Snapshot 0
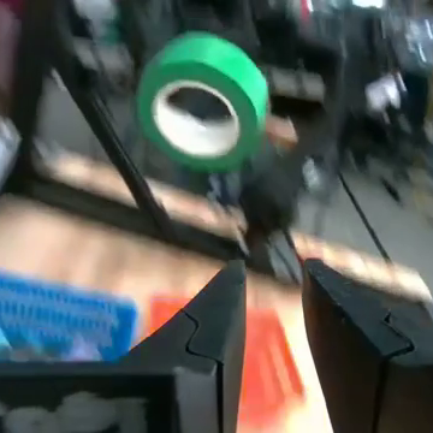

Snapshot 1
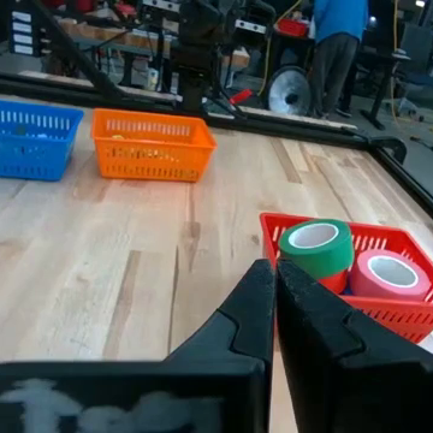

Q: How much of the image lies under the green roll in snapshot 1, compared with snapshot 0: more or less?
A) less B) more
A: A)
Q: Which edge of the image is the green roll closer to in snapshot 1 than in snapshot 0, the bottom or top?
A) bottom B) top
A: A)
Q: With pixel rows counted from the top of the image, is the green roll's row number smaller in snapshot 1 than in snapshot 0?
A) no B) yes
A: A)
